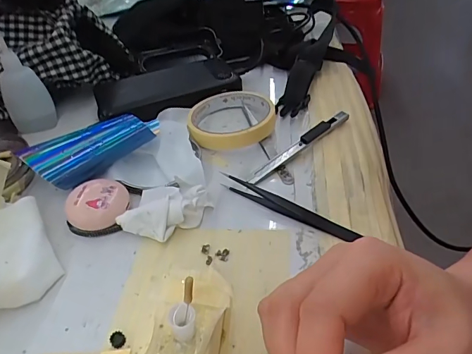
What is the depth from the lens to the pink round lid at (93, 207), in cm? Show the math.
Edge pixels: (64, 206), (128, 206)
Physical size parallel to the image plane ≈ 5.1 cm
Size in the image = 128 - 64 = 64 px
Focal length ≈ 400 px
Depth = focal length × physical size / size in the image = 400 × 5.1 / 64 = 31.9 cm
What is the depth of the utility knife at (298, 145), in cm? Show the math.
Edge pixels: (248, 182), (345, 112)
Physical size parallel to the image plane ≈ 11.1 cm
Size in the image = √((345 - 248)² + (182 - 112)²) = 120 px
Depth = focal length × physical size / size in the image = 400 × 11.1 / 120 = 37.0 cm
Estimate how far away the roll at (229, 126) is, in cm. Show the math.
Edge pixels: (188, 129), (275, 110)
Physical size parallel to the image plane ≈ 9.0 cm
Size in the image = √((275 - 188)² + (129 - 110)²) = 89 px
Depth = focal length × physical size / size in the image = 400 × 9.0 / 89 = 40.4 cm
